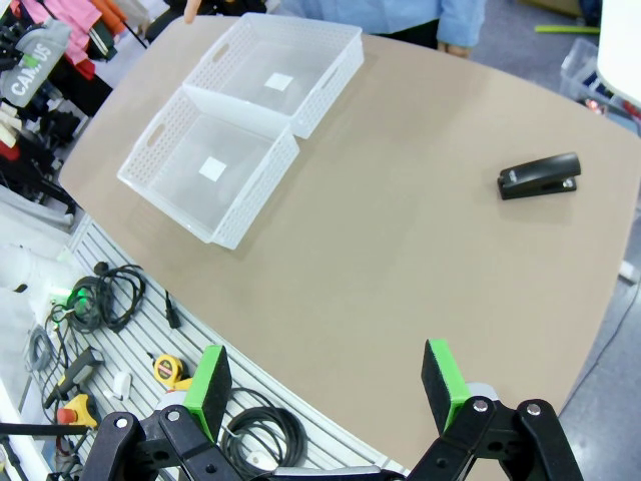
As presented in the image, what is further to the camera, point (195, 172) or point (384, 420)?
point (195, 172)

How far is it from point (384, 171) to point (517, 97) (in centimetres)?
25.6

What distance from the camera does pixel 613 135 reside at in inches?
16.52

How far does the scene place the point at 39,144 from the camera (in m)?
2.284

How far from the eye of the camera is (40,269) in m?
0.720

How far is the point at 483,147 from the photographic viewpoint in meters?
0.482

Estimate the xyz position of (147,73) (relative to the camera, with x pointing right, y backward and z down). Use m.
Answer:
(-0.461, -0.816, -0.462)

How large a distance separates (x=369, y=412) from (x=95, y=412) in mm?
684

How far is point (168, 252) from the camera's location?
0.597 meters

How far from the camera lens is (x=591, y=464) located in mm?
897

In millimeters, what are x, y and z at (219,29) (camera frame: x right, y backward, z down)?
(-254, -776, -545)

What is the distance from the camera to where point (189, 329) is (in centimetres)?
69.6

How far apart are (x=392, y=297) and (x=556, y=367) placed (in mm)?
235

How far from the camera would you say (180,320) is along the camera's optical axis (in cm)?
70.8

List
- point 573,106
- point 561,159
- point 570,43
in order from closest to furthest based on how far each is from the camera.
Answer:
point 561,159, point 573,106, point 570,43

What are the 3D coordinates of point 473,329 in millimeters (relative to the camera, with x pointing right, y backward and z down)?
(188, -417, 101)

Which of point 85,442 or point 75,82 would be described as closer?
point 85,442

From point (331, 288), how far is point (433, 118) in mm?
301

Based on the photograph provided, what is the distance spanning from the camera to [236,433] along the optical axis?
579 millimetres

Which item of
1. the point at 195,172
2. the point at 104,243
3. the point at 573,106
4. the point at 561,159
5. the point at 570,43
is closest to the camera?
the point at 561,159

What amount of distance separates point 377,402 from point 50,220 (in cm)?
237.4

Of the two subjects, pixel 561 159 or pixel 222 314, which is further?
pixel 222 314

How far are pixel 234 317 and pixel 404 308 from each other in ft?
0.800
